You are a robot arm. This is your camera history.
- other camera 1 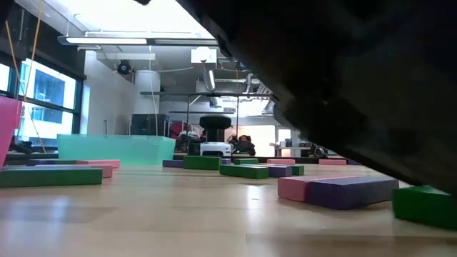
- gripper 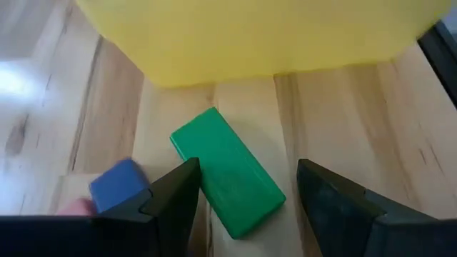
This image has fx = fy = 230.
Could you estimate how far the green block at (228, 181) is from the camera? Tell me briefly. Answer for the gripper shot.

It's 10.3 cm away.

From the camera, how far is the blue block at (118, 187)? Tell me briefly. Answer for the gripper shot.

Somewhere near 10.7 cm.

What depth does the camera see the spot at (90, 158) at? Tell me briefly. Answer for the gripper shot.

Estimated at 13.1 cm.

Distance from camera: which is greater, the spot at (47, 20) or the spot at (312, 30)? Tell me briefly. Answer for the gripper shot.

The spot at (47, 20), I'd say.

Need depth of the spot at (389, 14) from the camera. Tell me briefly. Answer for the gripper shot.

That's 9.8 cm.

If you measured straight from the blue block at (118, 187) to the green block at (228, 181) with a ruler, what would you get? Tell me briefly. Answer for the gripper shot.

Just about 5.2 cm.

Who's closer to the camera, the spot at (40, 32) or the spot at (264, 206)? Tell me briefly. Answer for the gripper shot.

That's the spot at (264, 206).

